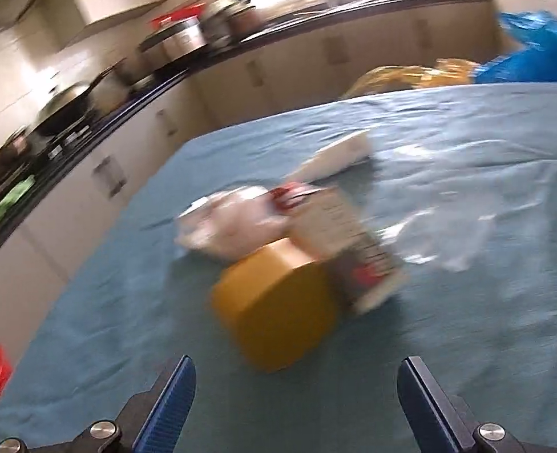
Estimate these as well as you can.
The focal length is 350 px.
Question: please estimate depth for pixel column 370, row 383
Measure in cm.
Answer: Approximately 17.9 centimetres

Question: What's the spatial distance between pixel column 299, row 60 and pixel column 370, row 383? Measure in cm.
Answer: Approximately 152.6 centimetres

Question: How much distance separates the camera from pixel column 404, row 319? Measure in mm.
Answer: Approximately 204 millimetres

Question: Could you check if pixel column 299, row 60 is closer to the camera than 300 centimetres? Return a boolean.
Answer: True

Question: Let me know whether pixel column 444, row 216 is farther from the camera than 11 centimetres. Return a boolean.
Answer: True

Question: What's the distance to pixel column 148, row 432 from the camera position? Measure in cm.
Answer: Approximately 7.1 centimetres

